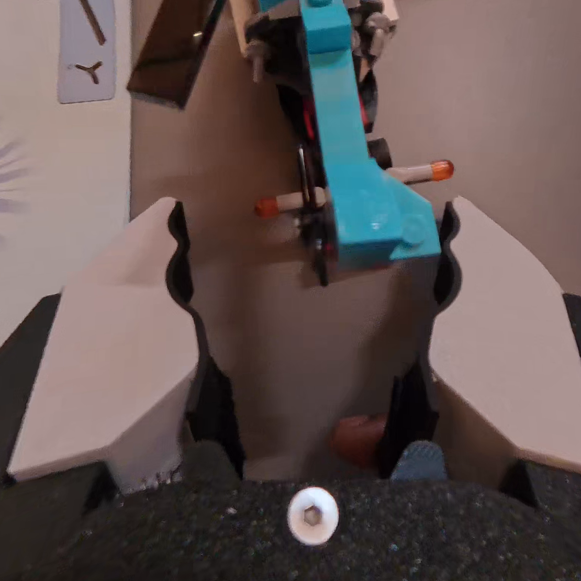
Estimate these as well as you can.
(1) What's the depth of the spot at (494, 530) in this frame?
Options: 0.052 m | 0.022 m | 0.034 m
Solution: 0.052 m
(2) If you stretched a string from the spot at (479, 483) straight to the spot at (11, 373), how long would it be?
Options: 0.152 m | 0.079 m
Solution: 0.079 m
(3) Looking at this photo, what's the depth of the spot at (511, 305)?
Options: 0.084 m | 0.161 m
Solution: 0.084 m
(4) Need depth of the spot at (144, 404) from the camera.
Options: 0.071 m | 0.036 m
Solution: 0.071 m
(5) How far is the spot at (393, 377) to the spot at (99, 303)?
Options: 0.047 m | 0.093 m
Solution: 0.093 m
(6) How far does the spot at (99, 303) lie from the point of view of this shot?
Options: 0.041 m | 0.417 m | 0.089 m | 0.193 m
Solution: 0.089 m
